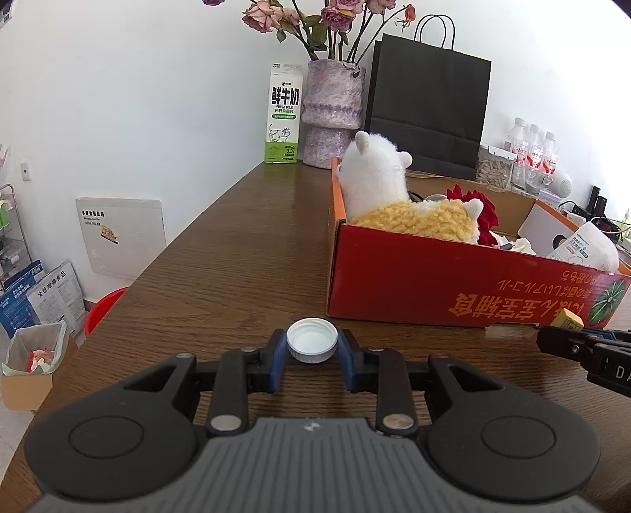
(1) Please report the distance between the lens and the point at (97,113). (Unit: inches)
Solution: 26.3
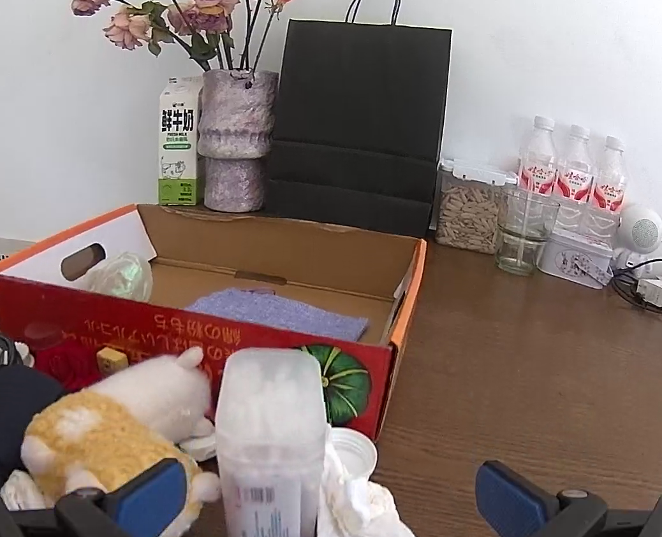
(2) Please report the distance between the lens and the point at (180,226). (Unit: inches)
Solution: 20.4
